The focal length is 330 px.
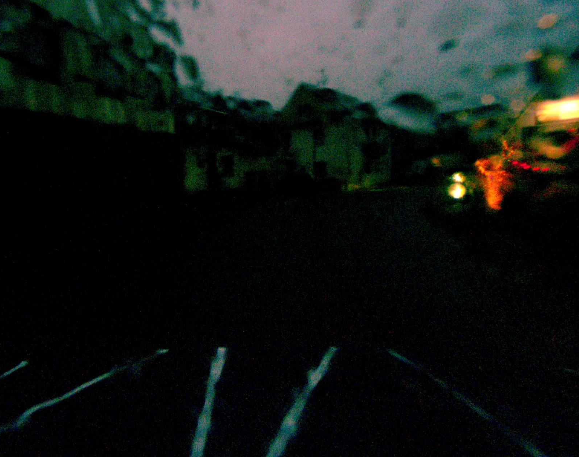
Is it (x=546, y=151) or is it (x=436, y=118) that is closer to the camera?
(x=546, y=151)

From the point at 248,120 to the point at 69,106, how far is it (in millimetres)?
24252

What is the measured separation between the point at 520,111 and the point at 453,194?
1156 cm

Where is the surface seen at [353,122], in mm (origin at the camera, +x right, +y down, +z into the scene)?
(5772, -9995, 31570)

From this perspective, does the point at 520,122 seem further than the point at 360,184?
No

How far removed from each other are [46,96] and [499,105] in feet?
185

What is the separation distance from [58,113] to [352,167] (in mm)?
28460

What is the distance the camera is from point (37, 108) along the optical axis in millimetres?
5134

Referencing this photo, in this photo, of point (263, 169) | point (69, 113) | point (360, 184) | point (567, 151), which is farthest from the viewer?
point (360, 184)

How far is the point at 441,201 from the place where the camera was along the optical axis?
19.8 meters

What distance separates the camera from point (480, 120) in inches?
1963

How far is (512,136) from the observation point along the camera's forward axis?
1443 centimetres

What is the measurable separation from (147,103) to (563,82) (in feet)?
46.9

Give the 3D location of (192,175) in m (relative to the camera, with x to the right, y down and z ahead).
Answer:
(-5.44, -2.96, 17.59)

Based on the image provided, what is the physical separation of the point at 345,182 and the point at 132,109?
25.8m

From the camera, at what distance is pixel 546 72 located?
13.1m

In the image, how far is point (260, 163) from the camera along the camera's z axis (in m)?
25.9

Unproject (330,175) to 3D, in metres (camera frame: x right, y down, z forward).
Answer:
(3.66, -5.18, 32.73)

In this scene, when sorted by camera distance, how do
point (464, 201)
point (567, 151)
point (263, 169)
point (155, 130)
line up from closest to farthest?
point (155, 130), point (567, 151), point (464, 201), point (263, 169)

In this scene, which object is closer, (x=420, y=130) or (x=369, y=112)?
(x=369, y=112)

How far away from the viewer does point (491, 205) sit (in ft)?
55.7

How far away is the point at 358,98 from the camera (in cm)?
4086

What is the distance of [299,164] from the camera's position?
34463 millimetres
